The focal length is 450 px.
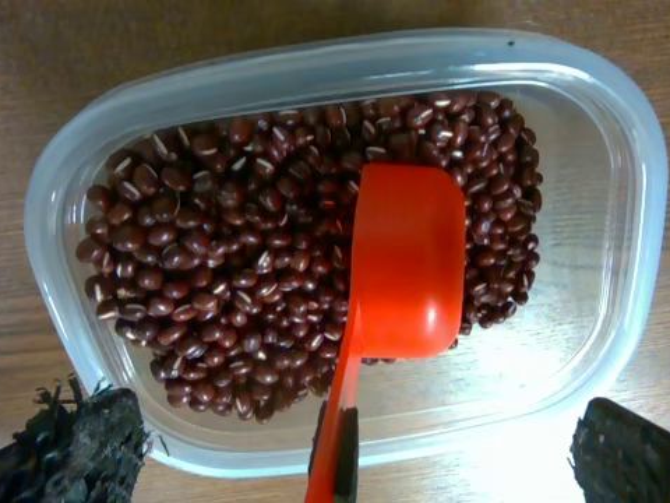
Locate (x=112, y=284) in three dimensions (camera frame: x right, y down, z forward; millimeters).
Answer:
(-59, 9, 124)

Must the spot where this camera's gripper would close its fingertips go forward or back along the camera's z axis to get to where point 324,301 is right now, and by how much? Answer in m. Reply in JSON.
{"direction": "forward", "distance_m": 0.043}

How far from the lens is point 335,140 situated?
0.131m

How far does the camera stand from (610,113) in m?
0.103

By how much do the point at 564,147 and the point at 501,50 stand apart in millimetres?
100

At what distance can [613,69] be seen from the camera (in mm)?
98

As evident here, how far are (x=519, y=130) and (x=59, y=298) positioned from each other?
0.464 ft

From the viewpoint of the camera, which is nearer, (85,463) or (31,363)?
(85,463)

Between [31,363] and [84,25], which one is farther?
[31,363]

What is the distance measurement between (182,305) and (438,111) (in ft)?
0.305

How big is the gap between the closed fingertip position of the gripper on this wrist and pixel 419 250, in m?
0.044

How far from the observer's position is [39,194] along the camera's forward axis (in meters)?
0.108

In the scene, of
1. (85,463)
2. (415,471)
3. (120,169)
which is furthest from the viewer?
(415,471)

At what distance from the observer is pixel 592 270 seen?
0.200 m

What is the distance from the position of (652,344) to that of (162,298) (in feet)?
0.751

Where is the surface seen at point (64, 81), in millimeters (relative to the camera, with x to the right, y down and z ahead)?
(-97, -61, 168)

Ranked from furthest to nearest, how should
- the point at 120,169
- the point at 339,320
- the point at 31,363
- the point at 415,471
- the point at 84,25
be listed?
the point at 415,471, the point at 31,363, the point at 84,25, the point at 339,320, the point at 120,169

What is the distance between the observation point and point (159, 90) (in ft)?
0.339

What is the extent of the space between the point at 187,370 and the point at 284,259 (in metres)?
0.045

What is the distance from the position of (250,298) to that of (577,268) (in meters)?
0.151

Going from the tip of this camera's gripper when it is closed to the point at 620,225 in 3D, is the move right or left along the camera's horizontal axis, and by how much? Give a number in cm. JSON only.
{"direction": "right", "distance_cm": 7.2}

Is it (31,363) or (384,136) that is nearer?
(384,136)

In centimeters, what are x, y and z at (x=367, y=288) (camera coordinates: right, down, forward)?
(0.9, 1.0, 11.8)

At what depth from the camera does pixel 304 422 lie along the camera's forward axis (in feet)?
0.518

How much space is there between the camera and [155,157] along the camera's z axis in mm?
115

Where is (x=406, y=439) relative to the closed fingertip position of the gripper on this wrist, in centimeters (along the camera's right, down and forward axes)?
(1.7, 2.5, 4.9)

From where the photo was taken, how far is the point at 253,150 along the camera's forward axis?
12.2 centimetres
